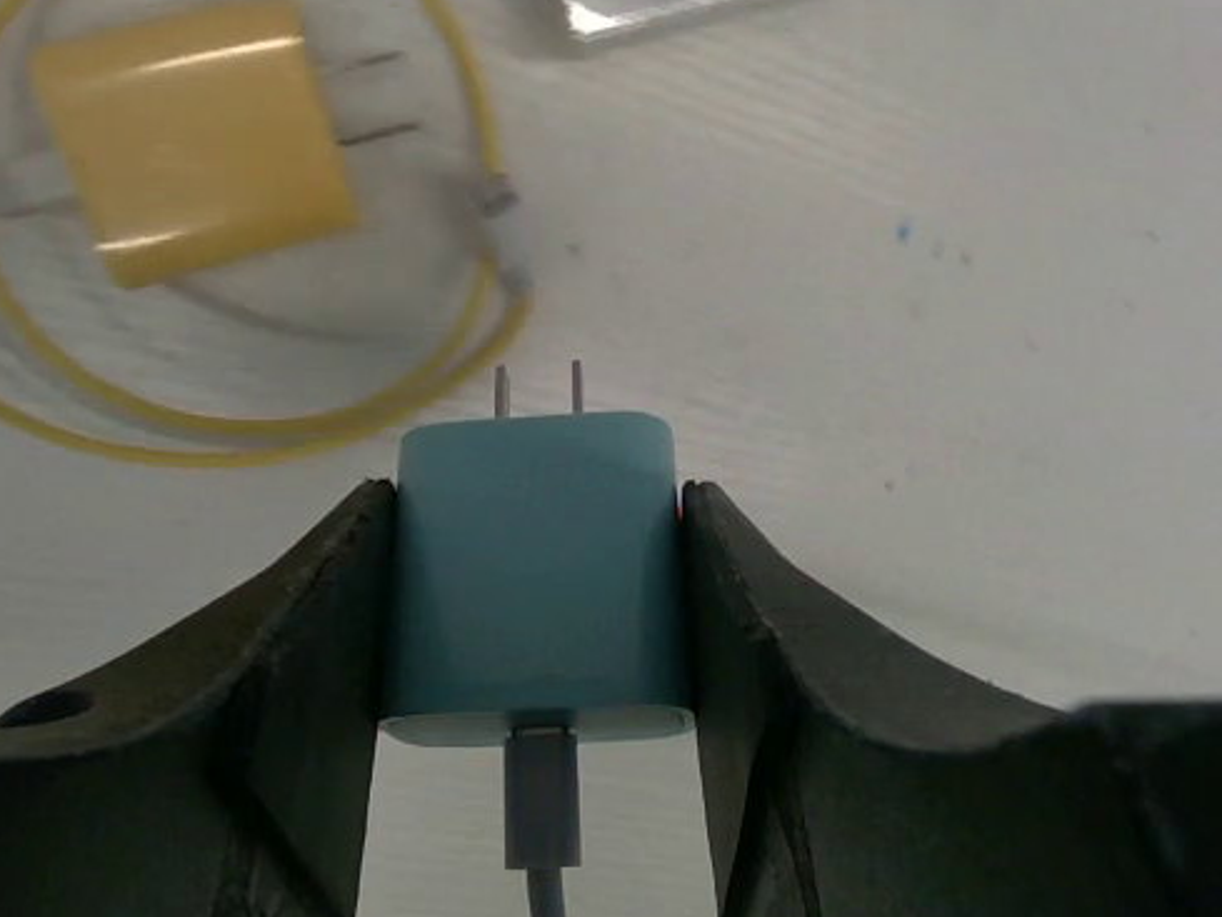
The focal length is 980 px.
### If you removed whichever of the yellow plug @ (188, 116) or the teal block adapter @ (538, 600) is further left in the image, which would remain?
the teal block adapter

### In normalised coordinates running from -1 at the left edge to +1 at the right edge, is the yellow plug @ (188, 116)'s horizontal coordinate positive or negative?
negative

